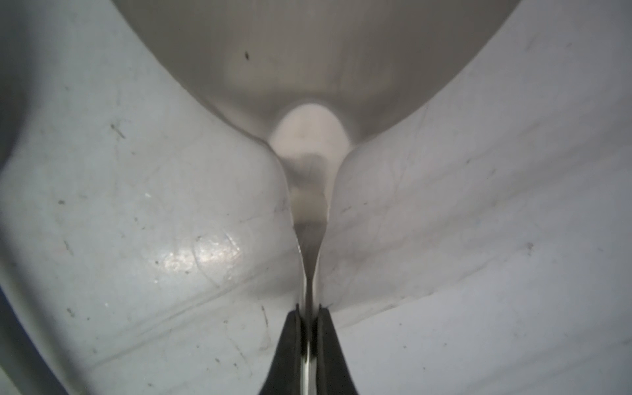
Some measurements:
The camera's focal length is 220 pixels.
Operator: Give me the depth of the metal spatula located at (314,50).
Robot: 6.6 cm
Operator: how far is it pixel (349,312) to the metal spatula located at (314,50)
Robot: 9.9 cm
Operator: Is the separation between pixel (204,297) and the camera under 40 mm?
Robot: nope
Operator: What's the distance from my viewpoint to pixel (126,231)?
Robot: 8.3 cm
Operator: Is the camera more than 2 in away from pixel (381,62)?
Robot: yep
